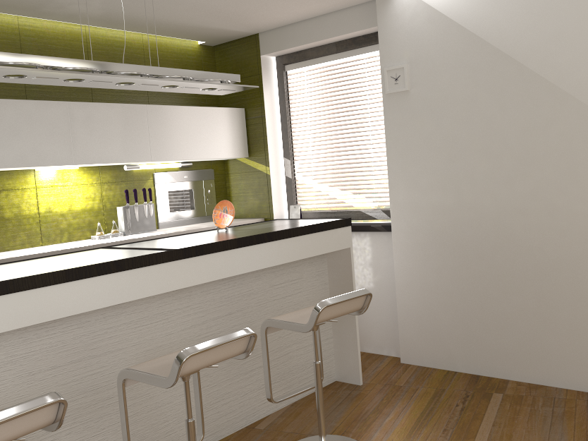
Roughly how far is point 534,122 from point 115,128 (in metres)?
2.84

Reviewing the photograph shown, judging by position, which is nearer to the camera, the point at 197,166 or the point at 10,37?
the point at 10,37

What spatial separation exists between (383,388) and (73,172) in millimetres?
2698

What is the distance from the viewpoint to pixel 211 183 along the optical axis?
5.62 m

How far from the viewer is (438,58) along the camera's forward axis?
4181 mm

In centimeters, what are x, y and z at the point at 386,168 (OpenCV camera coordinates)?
(72, -40, 489)

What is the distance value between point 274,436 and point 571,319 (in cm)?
192

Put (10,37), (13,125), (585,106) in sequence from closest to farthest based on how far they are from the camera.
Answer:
(585,106) < (13,125) < (10,37)

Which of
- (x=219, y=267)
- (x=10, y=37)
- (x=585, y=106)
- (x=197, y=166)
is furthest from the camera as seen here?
(x=197, y=166)

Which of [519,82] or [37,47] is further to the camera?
[37,47]

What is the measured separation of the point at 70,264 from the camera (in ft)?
9.21

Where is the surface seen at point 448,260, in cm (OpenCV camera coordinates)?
(106, 27, 429)

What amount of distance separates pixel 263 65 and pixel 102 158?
67.1 inches

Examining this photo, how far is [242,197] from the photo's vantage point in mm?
5668

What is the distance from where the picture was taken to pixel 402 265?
4.54m

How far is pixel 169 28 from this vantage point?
490 centimetres

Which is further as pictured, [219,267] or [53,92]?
[53,92]

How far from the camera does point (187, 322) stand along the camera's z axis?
11.0 feet

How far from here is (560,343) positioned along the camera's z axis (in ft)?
12.7

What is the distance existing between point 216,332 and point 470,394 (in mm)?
1649

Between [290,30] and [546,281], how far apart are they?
109 inches

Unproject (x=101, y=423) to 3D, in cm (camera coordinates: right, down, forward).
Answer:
(-91, 96, 295)

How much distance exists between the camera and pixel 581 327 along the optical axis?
3.78 metres
